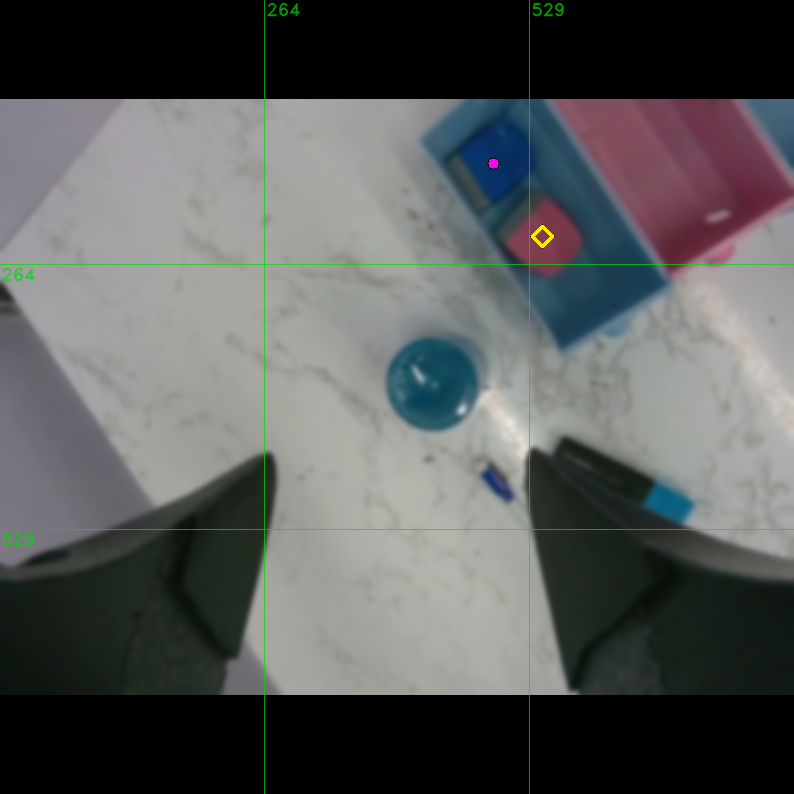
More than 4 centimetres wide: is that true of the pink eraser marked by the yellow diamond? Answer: yep
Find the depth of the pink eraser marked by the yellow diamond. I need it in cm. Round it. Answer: Approximately 34 centimetres.
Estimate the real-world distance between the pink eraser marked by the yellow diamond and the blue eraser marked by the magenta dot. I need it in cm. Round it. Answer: Straight line: 6 centimetres.
